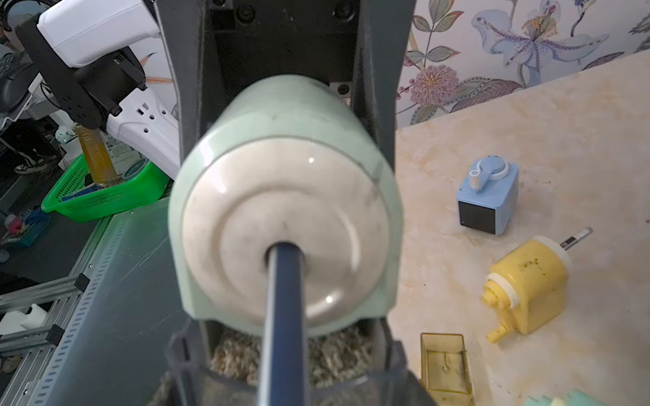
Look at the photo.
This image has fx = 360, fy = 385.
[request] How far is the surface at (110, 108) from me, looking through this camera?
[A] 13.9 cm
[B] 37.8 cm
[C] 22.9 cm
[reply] [B]
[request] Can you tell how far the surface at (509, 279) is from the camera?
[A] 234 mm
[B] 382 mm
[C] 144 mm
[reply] [B]
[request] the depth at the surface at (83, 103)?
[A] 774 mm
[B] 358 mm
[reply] [B]
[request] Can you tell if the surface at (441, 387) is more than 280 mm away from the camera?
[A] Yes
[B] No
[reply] [A]
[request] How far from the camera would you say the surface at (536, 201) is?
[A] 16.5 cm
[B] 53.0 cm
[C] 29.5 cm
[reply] [B]
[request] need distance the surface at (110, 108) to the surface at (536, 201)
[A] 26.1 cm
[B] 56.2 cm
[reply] [B]
